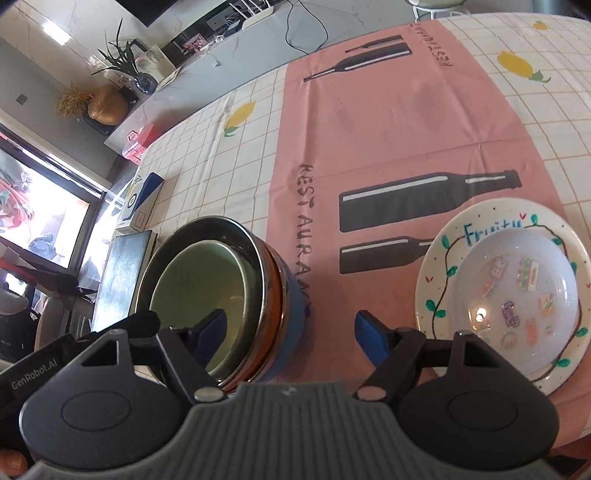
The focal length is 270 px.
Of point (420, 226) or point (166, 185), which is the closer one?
point (420, 226)

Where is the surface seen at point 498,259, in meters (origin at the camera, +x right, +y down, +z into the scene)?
(0.140, 0.007, 0.148)

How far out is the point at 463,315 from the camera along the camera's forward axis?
0.493ft

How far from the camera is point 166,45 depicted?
1.322 m

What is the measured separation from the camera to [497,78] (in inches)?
8.18

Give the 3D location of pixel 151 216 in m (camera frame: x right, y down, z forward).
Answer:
(-0.250, -0.058, 0.453)

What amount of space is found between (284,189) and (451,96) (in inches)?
8.71

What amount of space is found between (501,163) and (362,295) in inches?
6.86

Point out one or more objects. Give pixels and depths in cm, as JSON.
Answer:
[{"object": "shallow dish", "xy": [516, 288], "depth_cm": 13.6}, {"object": "plate", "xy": [461, 254], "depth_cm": 16.8}]

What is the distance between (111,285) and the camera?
0.394 metres

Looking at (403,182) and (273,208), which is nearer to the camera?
(403,182)

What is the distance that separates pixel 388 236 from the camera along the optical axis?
0.719 feet

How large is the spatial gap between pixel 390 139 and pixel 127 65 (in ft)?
6.325

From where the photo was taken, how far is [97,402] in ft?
0.144

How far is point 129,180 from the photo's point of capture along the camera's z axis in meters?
1.802

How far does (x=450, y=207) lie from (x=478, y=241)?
56 mm

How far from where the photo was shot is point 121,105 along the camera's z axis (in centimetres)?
162.0

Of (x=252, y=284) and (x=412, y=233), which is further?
(x=412, y=233)
